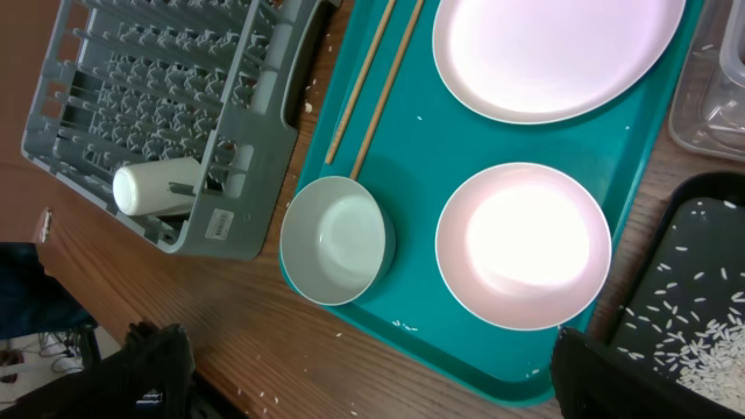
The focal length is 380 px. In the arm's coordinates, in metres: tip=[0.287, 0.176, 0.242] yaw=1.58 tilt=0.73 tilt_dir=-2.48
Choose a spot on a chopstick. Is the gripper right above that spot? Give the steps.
Chopstick: pixel (355, 97)
Where the gripper would land: (510, 288)
Offset right in the picture ≈ -0.154 m
Offset up in the picture ≈ 0.195 m
Picture right, in the arm's axes = (cos(yaw), sin(yaw)) = (cos(1.58), sin(1.58)) = (-0.009, 1.000)
Picture up, in the arm's axes = (-sin(yaw), cos(yaw)) = (-1.000, -0.009)
Move = offset right × picture right + offset up × picture up = -0.154 × (-0.009, 1.000) + 0.195 × (-1.000, -0.009) = (-0.194, -0.156) m
Goal = tip + move = (0.287, 0.176) + (-0.194, -0.156) = (0.093, 0.020) m
Length of the move = √((-0.194)² + (-0.156)²) = 0.249 m
Lined up (within 0.02 m)? 0.249 ≥ 0.02, so no
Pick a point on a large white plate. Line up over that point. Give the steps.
Large white plate: pixel (539, 58)
Where the gripper would land: (510, 288)
Offset right in the picture ≈ 0.030 m
Offset up in the picture ≈ 0.192 m
Picture right, in the arm's axes = (cos(yaw), sin(yaw)) = (cos(1.58), sin(1.58)) = (-0.009, 1.000)
Picture up, in the arm's axes = (-sin(yaw), cos(yaw)) = (-1.000, -0.009)
Move = offset right × picture right + offset up × picture up = 0.030 × (-0.009, 1.000) + 0.192 × (-1.000, -0.009) = (-0.192, 0.028) m
Goal = tip + move = (0.287, 0.176) + (-0.192, 0.028) = (0.095, 0.204) m
Length of the move = √((-0.192)² + 0.028²) = 0.194 m
Already lined up (within 0.02 m)? 0.194 ≥ 0.02, so no
